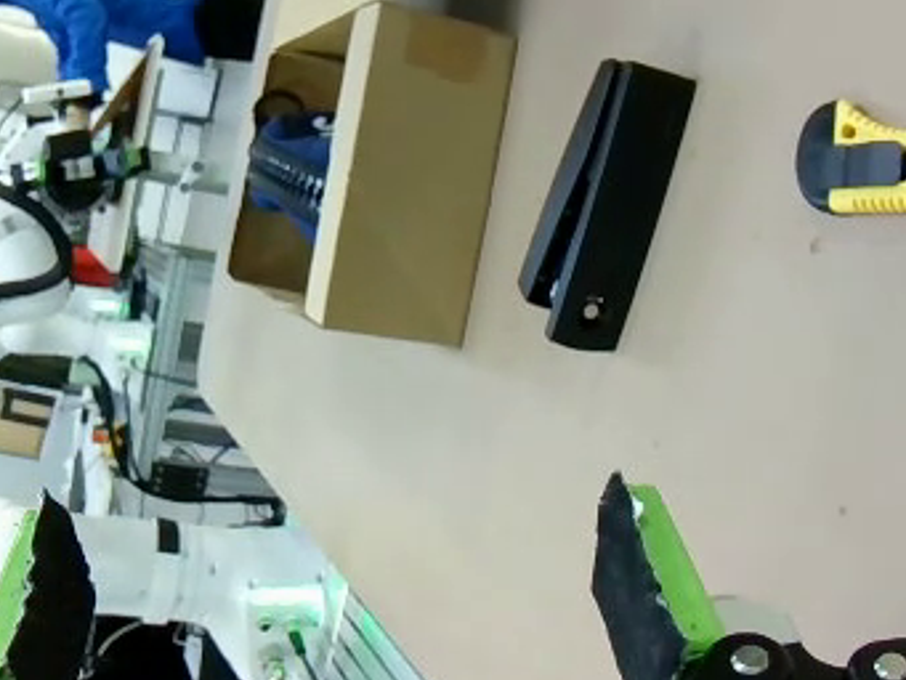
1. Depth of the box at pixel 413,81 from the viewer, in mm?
That's 521mm.
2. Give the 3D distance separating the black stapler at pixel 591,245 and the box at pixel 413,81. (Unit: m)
Estimated: 0.168m.
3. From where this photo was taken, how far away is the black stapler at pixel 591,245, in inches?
Roughly 15.4in.
